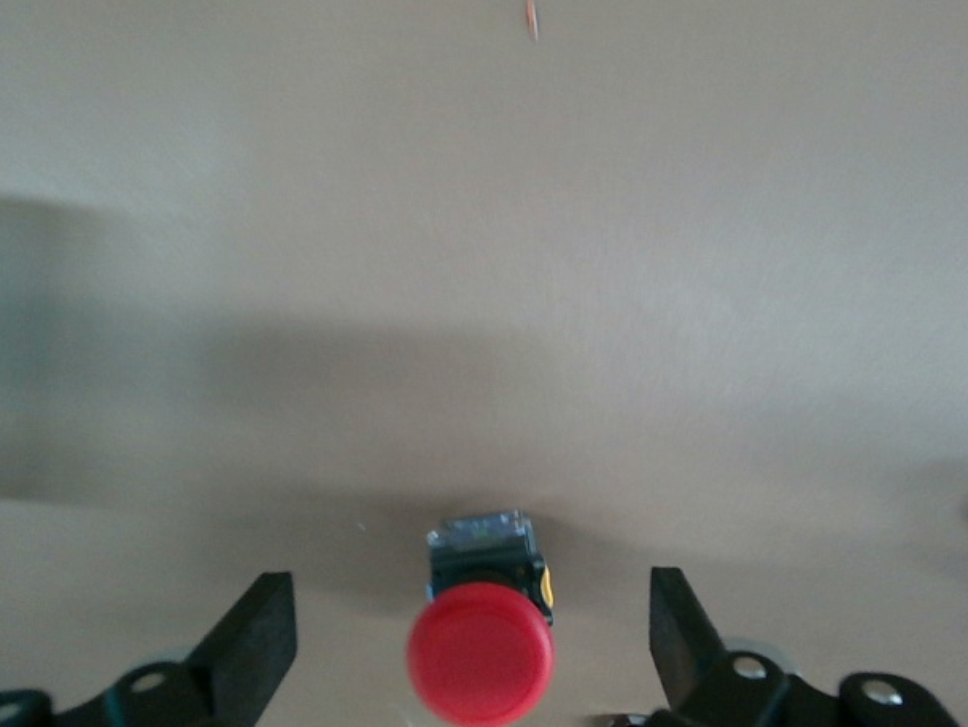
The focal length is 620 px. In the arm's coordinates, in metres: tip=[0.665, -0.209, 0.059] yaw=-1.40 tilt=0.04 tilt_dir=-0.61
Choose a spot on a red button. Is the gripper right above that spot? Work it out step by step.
Red button: pixel (482, 657)
Going straight down, the gripper lands at: (474, 585)
Gap right in the picture ≈ 0.002 m
Gap up in the picture ≈ -0.013 m
Picture right, in the arm's axes = (cos(yaw), sin(yaw)) = (cos(-1.40), sin(-1.40)) = (0.170, -0.985)
Picture up, in the arm's axes = (-sin(yaw), cos(yaw)) = (0.985, 0.170)
Move = gap right * picture right + gap up * picture up = 0.002 * (0.170, -0.985) + (-0.013) * (0.985, 0.170) = (-0.012, -0.004) m
Goal = tip + move = (0.665, -0.209) + (-0.012, -0.004) = (0.653, -0.213) m
Distance to move = sqrt((-0.012)^2 + (-0.004)^2) = 0.013 m
Lined up (within 0.02 m)? 0.013 < 0.02, so yes
